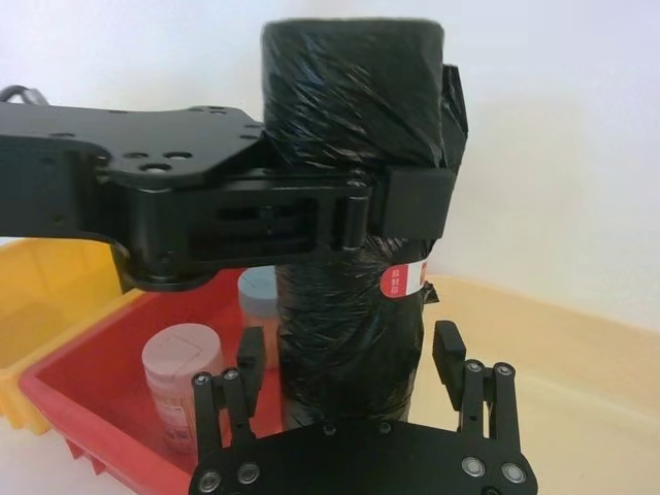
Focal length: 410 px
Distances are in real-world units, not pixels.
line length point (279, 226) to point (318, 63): 0.041 m.
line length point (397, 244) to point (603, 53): 0.234 m.
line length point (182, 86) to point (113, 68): 0.101 m.
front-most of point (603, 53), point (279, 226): Point (279, 226).
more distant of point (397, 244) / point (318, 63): Point (397, 244).
